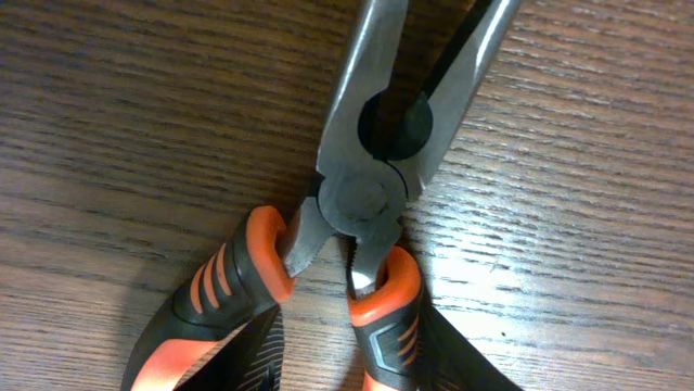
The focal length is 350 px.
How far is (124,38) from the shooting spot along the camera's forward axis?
64 millimetres

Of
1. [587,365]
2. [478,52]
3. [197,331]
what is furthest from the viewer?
[587,365]

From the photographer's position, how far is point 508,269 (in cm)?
8.9

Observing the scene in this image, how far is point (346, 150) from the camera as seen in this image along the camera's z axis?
0.200 feet

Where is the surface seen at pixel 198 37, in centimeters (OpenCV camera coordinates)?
(-2.7, -2.9, 6.5)

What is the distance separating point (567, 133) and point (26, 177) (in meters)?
0.117

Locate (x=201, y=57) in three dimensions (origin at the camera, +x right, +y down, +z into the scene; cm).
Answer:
(-2.7, -2.6, 6.6)

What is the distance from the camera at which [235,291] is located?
0.072 meters

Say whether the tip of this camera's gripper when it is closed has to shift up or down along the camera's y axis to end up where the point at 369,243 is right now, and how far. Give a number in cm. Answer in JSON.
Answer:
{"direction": "up", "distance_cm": 2.5}

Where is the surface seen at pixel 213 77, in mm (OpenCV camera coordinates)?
(-25, -22, 68)

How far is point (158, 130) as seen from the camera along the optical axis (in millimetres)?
72

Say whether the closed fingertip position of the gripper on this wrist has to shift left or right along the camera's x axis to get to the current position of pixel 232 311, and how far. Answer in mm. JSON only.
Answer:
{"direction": "left", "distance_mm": 24}

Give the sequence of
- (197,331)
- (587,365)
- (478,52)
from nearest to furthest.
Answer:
1. (478,52)
2. (197,331)
3. (587,365)

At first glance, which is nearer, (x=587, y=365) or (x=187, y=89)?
(x=187, y=89)

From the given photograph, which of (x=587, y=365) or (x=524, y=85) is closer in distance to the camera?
(x=524, y=85)

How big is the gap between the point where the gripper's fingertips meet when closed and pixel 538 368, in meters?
0.063

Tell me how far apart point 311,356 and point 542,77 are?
0.091m

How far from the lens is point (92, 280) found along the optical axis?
0.291ft

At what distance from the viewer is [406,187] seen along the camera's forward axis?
0.207ft

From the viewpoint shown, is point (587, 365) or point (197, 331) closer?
point (197, 331)

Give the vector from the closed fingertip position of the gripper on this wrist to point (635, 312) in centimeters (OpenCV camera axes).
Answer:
(8.1, -0.2, 0.2)

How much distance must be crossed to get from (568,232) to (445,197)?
33 millimetres

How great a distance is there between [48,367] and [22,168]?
0.214 ft

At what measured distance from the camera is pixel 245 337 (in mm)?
73

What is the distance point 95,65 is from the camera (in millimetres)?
66

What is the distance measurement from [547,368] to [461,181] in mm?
72
